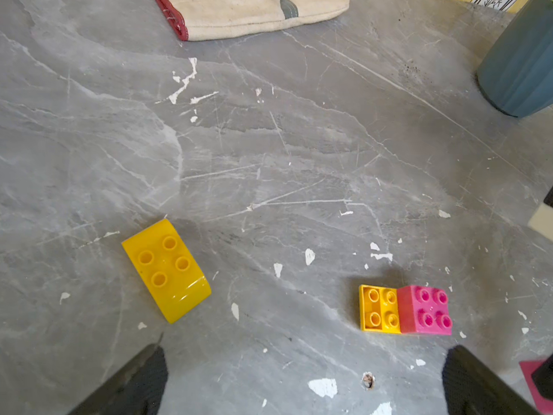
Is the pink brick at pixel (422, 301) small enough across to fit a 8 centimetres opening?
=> yes
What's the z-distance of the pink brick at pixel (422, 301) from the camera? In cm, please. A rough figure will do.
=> 21 centimetres
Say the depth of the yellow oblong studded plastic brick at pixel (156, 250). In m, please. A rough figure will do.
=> 0.19 metres
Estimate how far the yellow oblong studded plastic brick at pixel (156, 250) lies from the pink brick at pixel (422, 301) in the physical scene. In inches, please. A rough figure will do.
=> 8 inches
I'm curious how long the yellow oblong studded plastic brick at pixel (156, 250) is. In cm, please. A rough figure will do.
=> 6 centimetres
